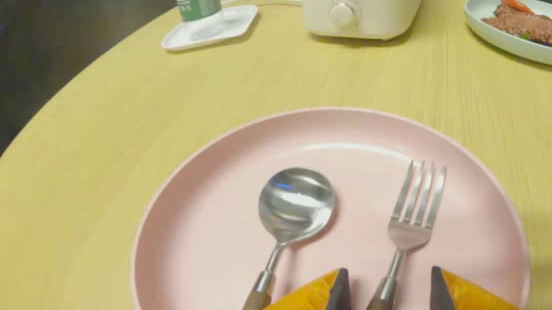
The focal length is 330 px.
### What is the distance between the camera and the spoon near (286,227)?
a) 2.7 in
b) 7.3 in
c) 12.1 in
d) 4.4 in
b

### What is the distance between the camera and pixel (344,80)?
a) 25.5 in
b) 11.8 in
b

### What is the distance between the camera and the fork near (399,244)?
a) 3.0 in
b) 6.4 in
b

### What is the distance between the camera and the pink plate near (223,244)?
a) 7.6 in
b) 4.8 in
a

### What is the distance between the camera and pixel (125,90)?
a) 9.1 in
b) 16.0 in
b

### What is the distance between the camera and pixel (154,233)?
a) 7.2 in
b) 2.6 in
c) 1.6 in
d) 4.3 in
a

